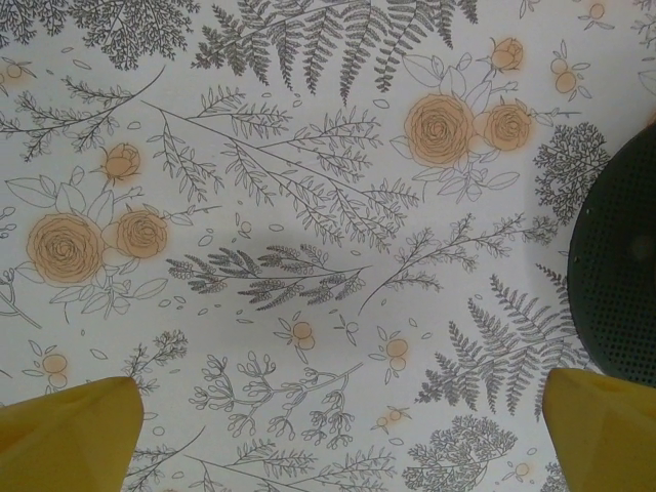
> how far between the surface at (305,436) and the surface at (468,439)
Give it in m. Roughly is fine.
0.10 metres
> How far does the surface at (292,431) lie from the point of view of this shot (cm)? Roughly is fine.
24 centimetres
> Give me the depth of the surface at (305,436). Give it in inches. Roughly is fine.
10 inches
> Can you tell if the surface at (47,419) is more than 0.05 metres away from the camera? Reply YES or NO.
YES
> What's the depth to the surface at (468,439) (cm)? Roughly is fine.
25 centimetres
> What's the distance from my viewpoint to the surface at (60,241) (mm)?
214 millimetres
